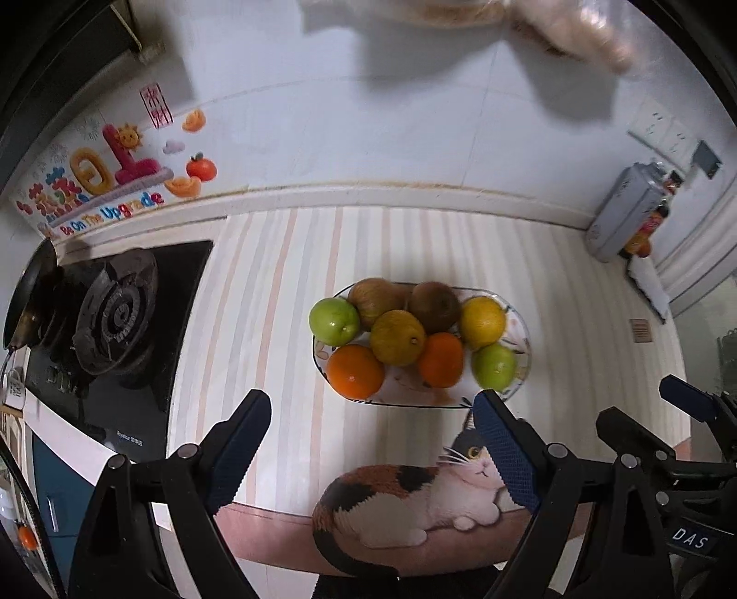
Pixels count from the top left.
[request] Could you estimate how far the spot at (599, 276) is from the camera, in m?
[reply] Somewhere near 0.408 m.
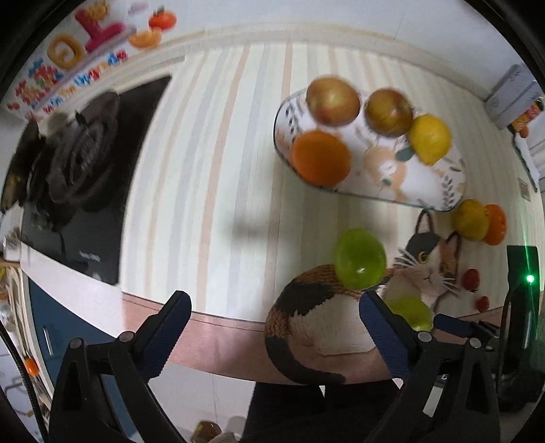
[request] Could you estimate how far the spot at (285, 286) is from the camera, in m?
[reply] Somewhere near 0.227 m.
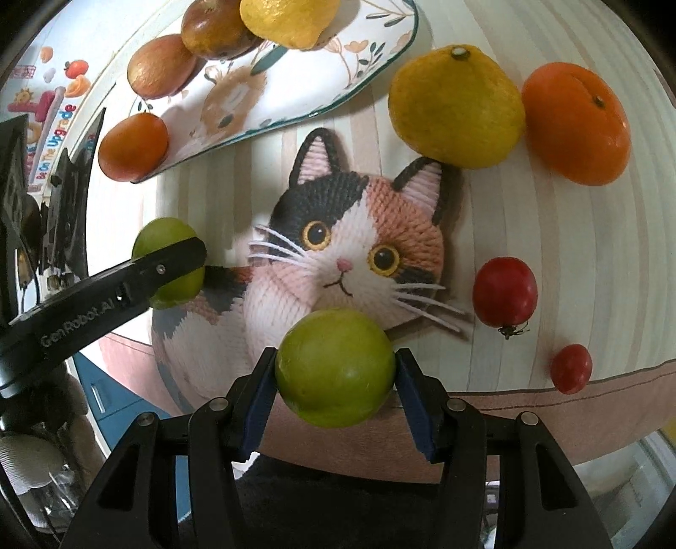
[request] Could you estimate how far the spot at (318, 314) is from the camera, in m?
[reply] Somewhere near 0.109 m.
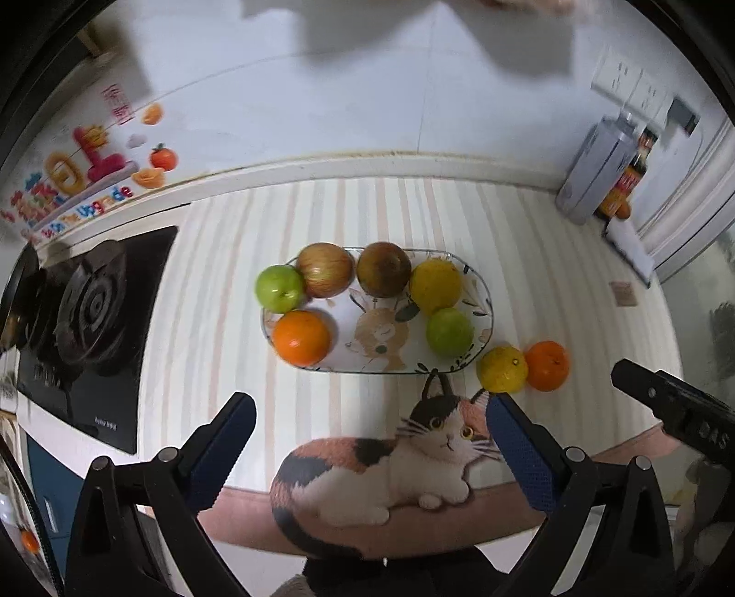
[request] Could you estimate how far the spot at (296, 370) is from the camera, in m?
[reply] Somewhere near 0.323 m.
